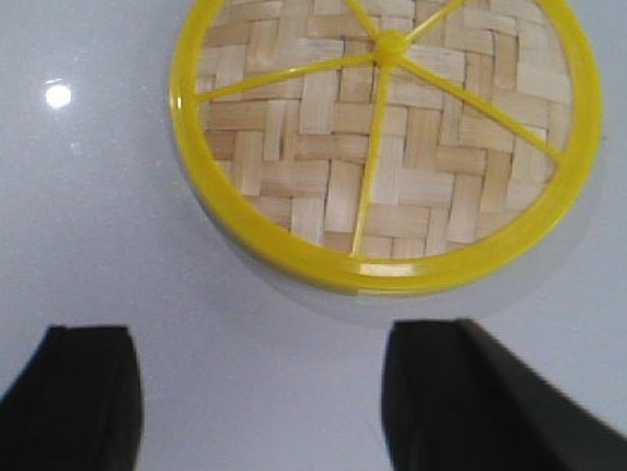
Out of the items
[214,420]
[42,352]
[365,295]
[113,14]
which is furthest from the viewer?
[113,14]

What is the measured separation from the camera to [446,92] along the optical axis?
1.203ft

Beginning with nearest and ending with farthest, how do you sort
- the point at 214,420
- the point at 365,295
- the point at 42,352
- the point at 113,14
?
the point at 42,352 < the point at 214,420 < the point at 365,295 < the point at 113,14

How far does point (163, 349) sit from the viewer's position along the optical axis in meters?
0.354

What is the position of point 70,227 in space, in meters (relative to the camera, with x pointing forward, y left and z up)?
(0.369, 0.123, 0.004)

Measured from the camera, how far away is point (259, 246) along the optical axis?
0.354 meters

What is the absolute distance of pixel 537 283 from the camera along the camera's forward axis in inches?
14.97

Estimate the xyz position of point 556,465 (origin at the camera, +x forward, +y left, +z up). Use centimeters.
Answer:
(7.9, -2.4, -2.3)

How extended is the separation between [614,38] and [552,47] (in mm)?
56

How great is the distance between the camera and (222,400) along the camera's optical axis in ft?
1.147

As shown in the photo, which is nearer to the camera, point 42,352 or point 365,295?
point 42,352

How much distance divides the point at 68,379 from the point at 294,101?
282 millimetres

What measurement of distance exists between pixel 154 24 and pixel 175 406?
210 mm

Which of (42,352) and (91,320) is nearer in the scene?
(42,352)

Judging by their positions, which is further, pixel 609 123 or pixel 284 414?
pixel 609 123

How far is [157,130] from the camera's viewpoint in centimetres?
38.9

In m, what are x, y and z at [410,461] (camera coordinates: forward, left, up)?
(0.100, -0.012, -0.029)

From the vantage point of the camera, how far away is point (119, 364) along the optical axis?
0.099 metres

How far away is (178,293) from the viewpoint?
0.363 metres

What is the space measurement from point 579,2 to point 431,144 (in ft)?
0.488

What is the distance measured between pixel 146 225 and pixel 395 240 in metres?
0.124

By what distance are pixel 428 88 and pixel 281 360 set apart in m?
0.149

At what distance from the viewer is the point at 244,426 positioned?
1.140 ft
